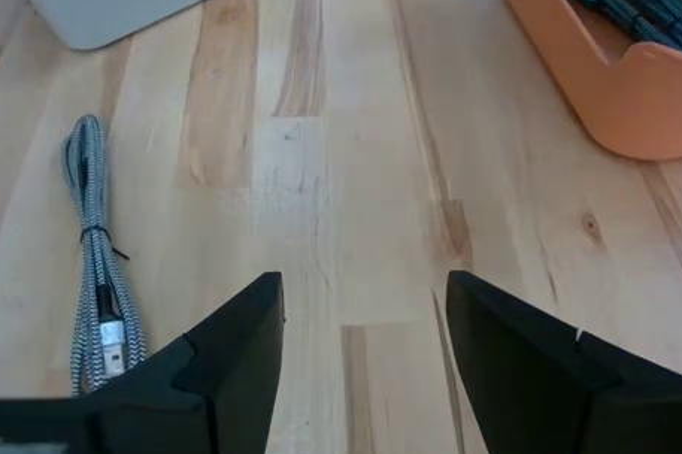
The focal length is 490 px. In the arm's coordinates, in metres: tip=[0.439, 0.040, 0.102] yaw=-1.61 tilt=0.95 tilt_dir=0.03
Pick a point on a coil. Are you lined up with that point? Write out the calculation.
Coil: at (88, 248)
Where the gripper would land if lowered straight down: (381, 407)
Offset right in the image ≈ -0.134 m
Offset up in the image ≈ 0.068 m
Image right, in the arm's axes = (cos(yaw), sin(yaw)) = (cos(-1.61), sin(-1.61)) = (-0.039, -0.999)
Image up, in the arm's axes = (-sin(yaw), cos(yaw)) = (0.999, -0.039)
Move = offset right × image right + offset up × image up = -0.134 × (-0.039, -0.999) + 0.068 × (0.999, -0.039) = (0.073, 0.131) m
New position = tip + move = (0.439, 0.040) + (0.073, 0.131) = (0.512, 0.171) m
Length of the move = √(0.073² + 0.131²) = 0.150 m
Lined up (within 0.02 m)? 0.150 ≥ 0.02, so no
